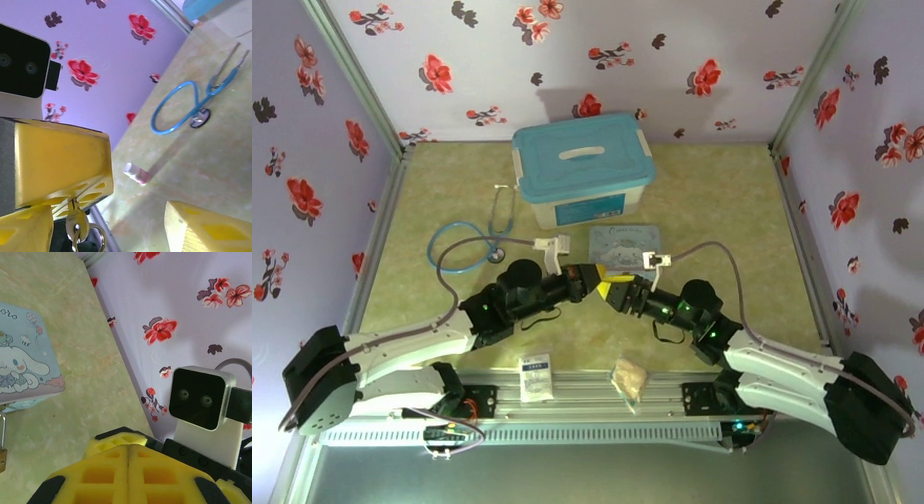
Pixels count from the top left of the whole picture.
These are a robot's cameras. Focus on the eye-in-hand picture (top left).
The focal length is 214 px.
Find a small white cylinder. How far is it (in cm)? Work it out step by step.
Pixel: (136, 173)
Edge pixels: (124, 167), (148, 180)
Apparent size = sqrt((148 - 124)**2 + (180 - 167)**2) = 27 px
True size ~ 5.9 cm
Depth = focal length * true size / apparent size = 214 * 5.9 / 27 = 46.8 cm
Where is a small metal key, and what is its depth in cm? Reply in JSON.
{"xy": [74, 228], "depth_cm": 10.0}
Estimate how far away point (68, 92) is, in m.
0.724
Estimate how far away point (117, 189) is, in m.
0.536
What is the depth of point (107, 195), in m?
0.108
